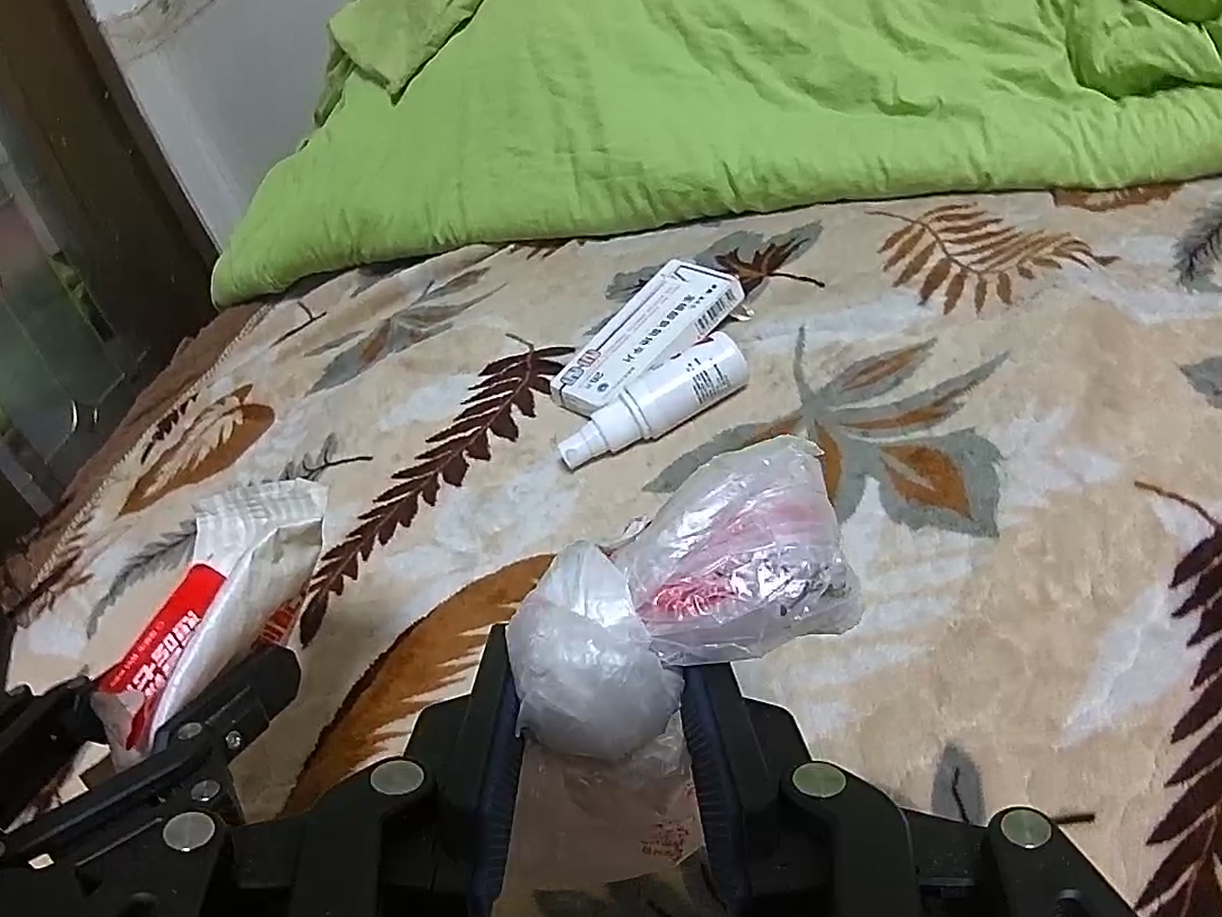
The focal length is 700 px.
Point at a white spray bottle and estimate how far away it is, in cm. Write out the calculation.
Location: (656, 403)
Endpoints: (561, 459), (741, 351)
Size in the image = sqrt((741 - 561)**2 + (459 - 351)**2) = 210 px
Actual size ~ 10.2 cm
Depth = focal length * actual size / size in the image = 700 * 10.2 / 210 = 34.0 cm
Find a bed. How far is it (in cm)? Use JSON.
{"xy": [1119, 476], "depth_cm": 21.7}
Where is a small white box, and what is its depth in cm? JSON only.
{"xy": [650, 329], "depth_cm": 37.6}
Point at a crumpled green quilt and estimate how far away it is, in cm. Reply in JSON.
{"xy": [780, 24], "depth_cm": 49.6}
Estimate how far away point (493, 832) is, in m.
0.078
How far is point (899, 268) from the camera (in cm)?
38.2
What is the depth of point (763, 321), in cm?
38.0
